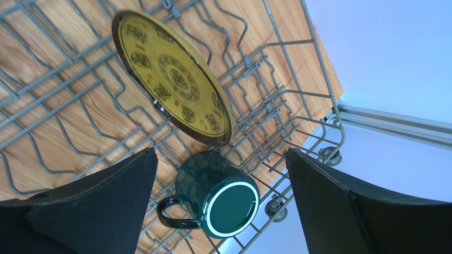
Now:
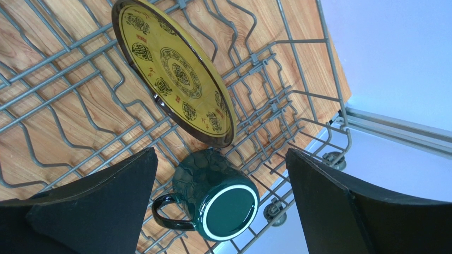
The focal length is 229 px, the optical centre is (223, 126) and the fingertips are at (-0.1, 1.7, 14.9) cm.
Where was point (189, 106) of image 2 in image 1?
[187, 109]
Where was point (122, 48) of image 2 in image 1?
[121, 57]
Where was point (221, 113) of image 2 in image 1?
[218, 114]
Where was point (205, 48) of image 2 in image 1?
[200, 53]
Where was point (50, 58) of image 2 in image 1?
[54, 70]
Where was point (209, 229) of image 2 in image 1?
[213, 226]
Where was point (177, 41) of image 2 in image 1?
[174, 48]
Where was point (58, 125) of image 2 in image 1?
[63, 133]
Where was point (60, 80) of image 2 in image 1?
[64, 90]
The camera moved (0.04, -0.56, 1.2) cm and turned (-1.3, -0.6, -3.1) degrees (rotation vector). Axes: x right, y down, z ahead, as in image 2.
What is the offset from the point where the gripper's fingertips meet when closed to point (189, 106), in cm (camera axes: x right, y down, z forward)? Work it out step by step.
In image 1: (187, 109)
Lens distortion: small
With the camera's turn undone = (187, 109) rotated by (1.3, 0.6, 3.1) degrees = (190, 102)
Parallax in y = 102 - 106 = -4 px, too small to triangulate
Depth ≈ 24.8 cm
Right of the camera = (x - centre x) × depth / focal length = (189 - 223) × 24.8 / 229 = -3.7 cm
Down from the camera = (y - centre y) × depth / focal length = (106 - 126) × 24.8 / 229 = -2.2 cm
Offset = (right, down, depth) - fingertips = (-3.7, -2.2, 24.8) - (-0.1, 1.7, 14.9) = (-3.6, -3.9, 9.9) cm
Would closing now pinch that exact spot? no
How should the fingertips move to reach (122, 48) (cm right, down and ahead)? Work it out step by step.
In image 1: (121, 57)
Lens distortion: small
With the camera's turn undone = (121, 57) rotated by (1.3, 0.6, 3.1) degrees = (127, 46)
Parallax in x = 127 - 122 = 5 px, too small to triangulate
Depth ≈ 22.5 cm
Right of the camera ≈ -10.0 cm
Down from the camera ≈ -7.8 cm
Offset = (right, down, depth) - fingertips = (-10.0, -7.8, 22.5) - (-0.1, 1.7, 14.9) = (-9.9, -9.5, 7.6) cm
Would closing now pinch that exact spot? no
